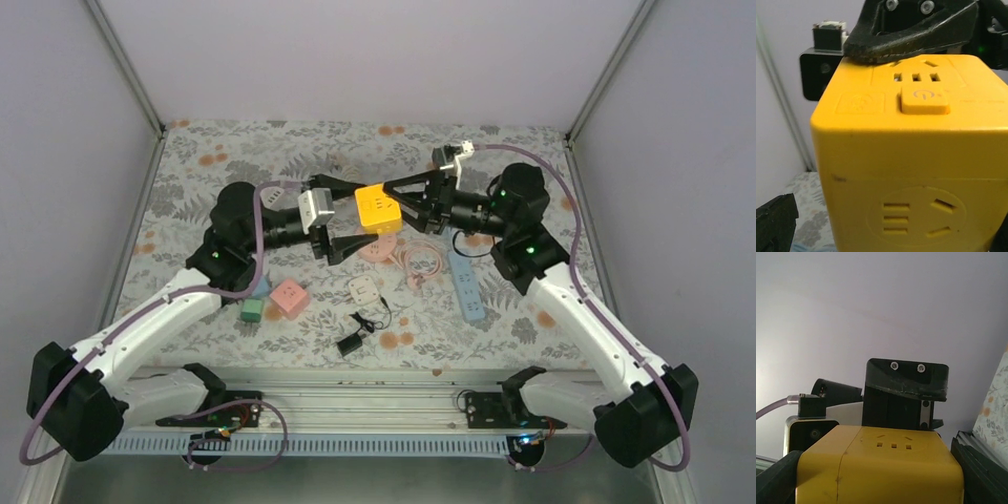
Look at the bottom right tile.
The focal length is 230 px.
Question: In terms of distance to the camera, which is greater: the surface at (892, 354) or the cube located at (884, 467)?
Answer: surface at (892, 354)

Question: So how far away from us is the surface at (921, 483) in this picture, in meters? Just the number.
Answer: 0.078

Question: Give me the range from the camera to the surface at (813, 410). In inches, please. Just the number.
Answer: 7.2

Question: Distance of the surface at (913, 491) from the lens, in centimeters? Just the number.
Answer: 7.8

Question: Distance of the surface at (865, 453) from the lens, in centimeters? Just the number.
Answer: 8.6

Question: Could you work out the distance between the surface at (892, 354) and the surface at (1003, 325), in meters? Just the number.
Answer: 0.359

